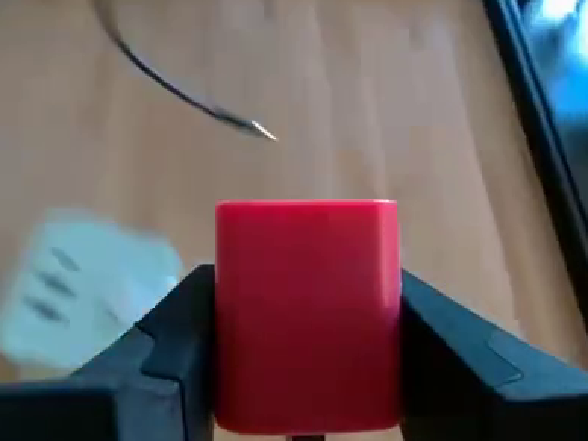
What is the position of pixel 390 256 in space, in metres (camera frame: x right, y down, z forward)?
(0.016, 0.006, 0.087)

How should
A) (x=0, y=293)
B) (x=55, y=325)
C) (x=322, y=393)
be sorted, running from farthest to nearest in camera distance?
(x=0, y=293) → (x=55, y=325) → (x=322, y=393)

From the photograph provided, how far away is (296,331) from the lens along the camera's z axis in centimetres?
8.4

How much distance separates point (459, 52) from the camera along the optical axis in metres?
0.485

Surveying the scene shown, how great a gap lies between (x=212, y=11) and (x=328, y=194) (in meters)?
0.198

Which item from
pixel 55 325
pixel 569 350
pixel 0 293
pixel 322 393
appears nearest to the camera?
pixel 322 393

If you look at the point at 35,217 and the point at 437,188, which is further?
the point at 437,188

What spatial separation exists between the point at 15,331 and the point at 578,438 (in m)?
0.215

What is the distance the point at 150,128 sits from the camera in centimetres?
36.1

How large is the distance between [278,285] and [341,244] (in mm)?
13

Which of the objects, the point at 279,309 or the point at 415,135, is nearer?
the point at 279,309

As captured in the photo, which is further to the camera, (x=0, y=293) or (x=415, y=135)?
(x=415, y=135)

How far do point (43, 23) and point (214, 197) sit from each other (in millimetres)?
202

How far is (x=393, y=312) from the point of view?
0.086 metres

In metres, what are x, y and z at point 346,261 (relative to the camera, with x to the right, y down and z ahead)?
(0.009, 0.007, 0.085)

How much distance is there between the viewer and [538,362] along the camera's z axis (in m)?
0.067

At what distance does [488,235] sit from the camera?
15.72 inches

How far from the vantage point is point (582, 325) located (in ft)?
1.263

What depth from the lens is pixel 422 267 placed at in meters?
0.370

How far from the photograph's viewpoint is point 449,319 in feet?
0.266

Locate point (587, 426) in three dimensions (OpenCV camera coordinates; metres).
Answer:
(0.028, 0.020, 0.050)

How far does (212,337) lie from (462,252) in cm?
33.1

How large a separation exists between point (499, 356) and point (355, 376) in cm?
2.5
